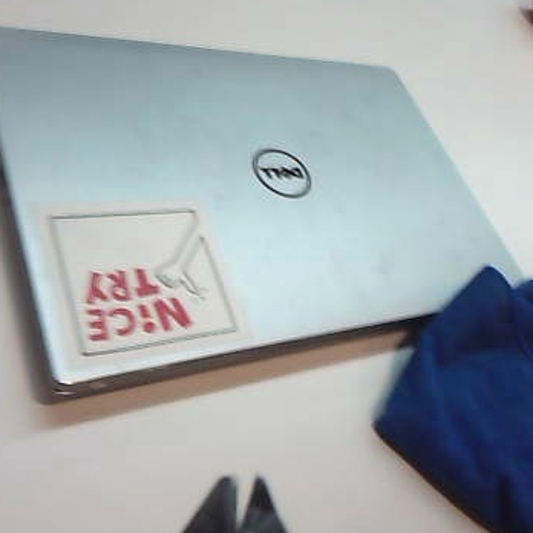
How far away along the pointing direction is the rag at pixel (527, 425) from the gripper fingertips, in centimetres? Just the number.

23.8

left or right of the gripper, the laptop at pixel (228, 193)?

left

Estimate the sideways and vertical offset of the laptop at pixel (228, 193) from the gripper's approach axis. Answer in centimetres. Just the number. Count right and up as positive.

[-4.1, -10.1]

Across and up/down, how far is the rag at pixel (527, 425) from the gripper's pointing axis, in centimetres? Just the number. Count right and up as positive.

[13.4, -22.1]

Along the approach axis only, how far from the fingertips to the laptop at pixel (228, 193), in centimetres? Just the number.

30.1

